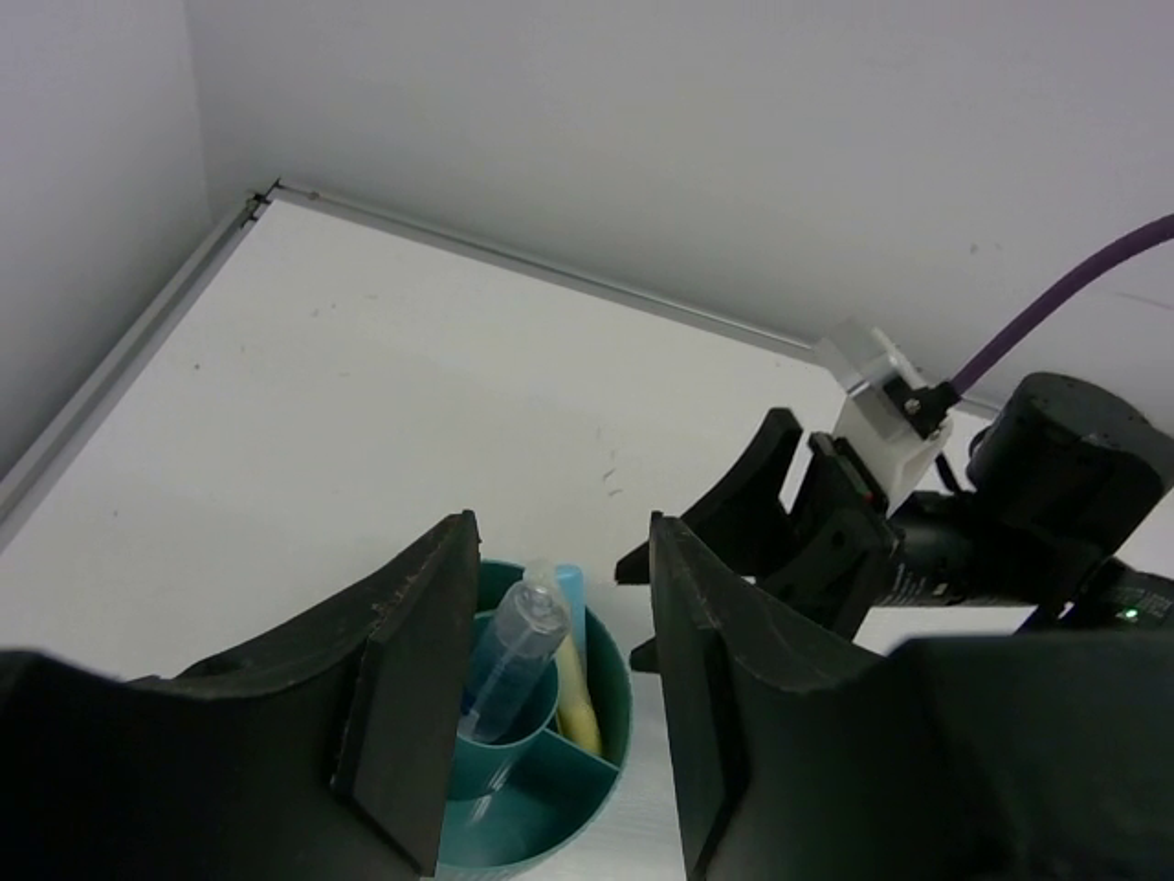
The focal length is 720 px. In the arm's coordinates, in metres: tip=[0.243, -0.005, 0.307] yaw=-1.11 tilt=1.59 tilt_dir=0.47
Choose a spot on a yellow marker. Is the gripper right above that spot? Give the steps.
Yellow marker: at (576, 714)
Spot straight below the gripper: (410, 854)
Gap right in the image ~ 0.063 m
Gap up in the image ~ 0.046 m
Image right, in the arm's axes = (cos(yaw), sin(yaw)) = (cos(-1.11), sin(-1.11)) = (0.445, -0.896)
Image up, in the arm's axes = (-sin(yaw), cos(yaw)) = (0.896, 0.445)
Move = gap right * image right + gap up * image up = 0.063 * (0.445, -0.896) + 0.046 * (0.896, 0.445) = (0.069, -0.036) m
Target = tip + move = (0.243, -0.005) + (0.069, -0.036) = (0.312, -0.041) m
Length of the move = sqrt(0.069**2 + (-0.036)**2) = 0.078 m
Lined up (within 0.02 m)? 0.078 >= 0.02, so no
